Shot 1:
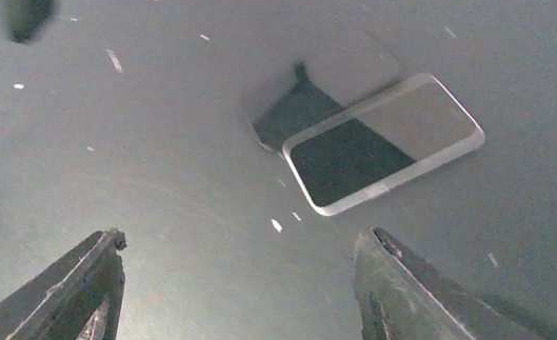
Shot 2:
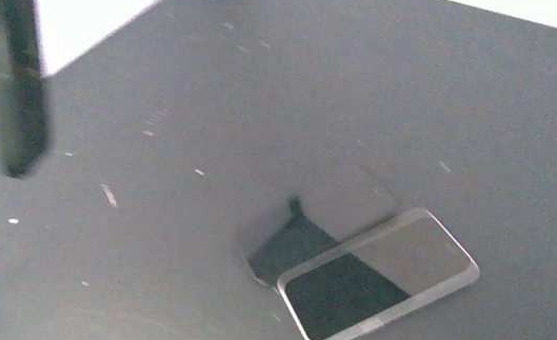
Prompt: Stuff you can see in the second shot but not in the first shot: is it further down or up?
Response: up

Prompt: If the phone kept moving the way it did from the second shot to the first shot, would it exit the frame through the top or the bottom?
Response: the top

